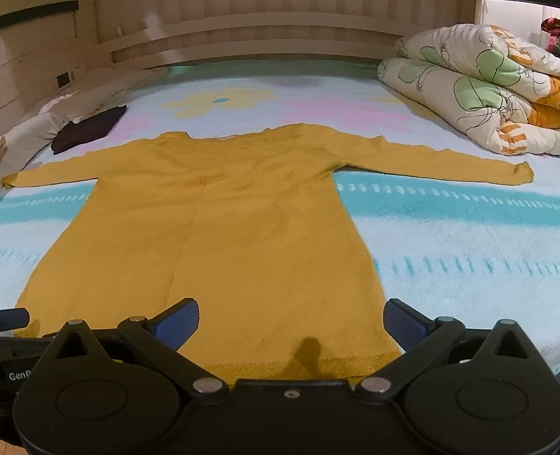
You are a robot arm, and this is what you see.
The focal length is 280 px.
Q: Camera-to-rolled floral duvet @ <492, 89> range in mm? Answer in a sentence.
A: The image puts the rolled floral duvet @ <492, 89> at a depth of 437 millimeters.
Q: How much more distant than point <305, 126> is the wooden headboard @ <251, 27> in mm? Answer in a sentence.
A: Subtracting the depth of point <305, 126> from that of the wooden headboard @ <251, 27> gives 577 millimeters.
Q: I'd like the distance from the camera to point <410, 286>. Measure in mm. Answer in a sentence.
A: The range from the camera to point <410, 286> is 235 millimeters.
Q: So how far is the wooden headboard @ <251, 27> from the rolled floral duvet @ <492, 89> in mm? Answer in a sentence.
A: The distance from the wooden headboard @ <251, 27> to the rolled floral duvet @ <492, 89> is 1073 millimeters.
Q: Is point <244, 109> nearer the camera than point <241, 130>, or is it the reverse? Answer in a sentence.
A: Comparing point <244, 109> and point <241, 130>, the smaller distance from the camera belongs to point <241, 130>.
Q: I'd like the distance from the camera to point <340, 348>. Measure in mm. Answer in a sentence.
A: The distance from the camera to point <340, 348> is 194 millimeters.
